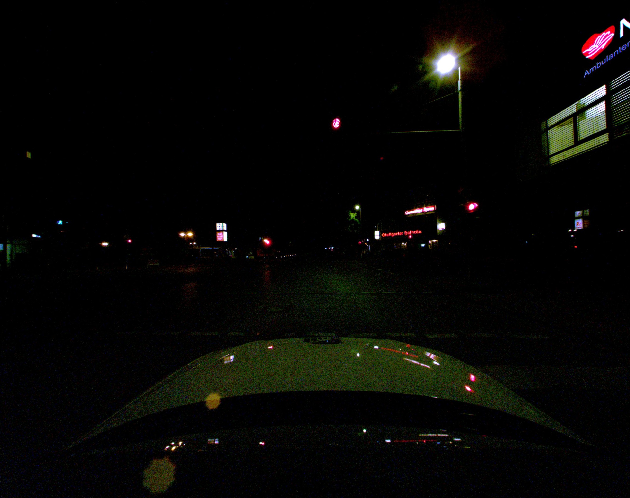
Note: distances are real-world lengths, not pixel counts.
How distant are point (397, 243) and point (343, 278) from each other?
33.5 meters

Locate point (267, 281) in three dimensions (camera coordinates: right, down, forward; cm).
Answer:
(-254, 164, 1151)

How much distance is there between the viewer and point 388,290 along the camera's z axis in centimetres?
869

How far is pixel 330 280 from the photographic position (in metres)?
11.7

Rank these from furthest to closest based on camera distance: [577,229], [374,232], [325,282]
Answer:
[374,232], [577,229], [325,282]

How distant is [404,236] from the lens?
36726mm

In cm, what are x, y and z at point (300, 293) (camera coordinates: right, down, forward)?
(-66, 159, 828)

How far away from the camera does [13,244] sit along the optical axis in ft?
40.6

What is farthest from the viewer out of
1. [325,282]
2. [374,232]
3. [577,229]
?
[374,232]

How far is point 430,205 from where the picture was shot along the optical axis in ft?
111

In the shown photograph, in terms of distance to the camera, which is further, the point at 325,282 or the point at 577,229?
the point at 577,229

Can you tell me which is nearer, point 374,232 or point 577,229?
point 577,229

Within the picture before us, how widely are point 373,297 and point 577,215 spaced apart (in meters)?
14.7

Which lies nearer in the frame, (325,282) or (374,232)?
(325,282)

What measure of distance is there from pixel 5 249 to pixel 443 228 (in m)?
38.9

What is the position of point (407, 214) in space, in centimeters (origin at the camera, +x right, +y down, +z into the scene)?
(1360, -510, 3640)

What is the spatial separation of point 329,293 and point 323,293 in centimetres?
22

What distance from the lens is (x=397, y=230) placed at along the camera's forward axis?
37978 millimetres

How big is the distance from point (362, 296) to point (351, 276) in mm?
5819

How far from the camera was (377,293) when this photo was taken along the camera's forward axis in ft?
26.5

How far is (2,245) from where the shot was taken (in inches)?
475

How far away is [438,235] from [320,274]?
86.3 ft

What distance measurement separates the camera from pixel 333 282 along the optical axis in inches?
429
